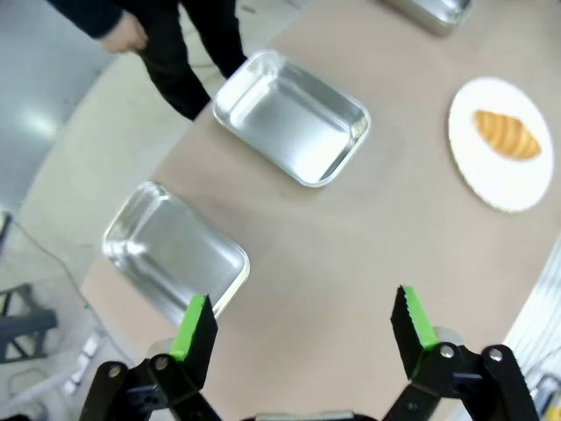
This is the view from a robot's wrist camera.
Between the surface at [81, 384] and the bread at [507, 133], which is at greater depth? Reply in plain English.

Between the surface at [81, 384] and the bread at [507, 133], the greater distance from the camera belongs to the surface at [81, 384].

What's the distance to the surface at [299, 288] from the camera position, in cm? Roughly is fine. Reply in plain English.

From the lens, the surface at [299, 288] is about 42 cm away.

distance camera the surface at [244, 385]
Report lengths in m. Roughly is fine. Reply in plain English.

Looking through the camera, the surface at [244, 385] is about 0.41 m away.

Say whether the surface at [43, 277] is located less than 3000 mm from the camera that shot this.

yes

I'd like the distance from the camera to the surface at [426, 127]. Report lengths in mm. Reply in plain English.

The surface at [426, 127] is at a depth of 432 mm.

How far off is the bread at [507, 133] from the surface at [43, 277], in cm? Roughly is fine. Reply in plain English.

The segment joining the surface at [43, 277] and the bread at [507, 133] has a length of 194 cm.

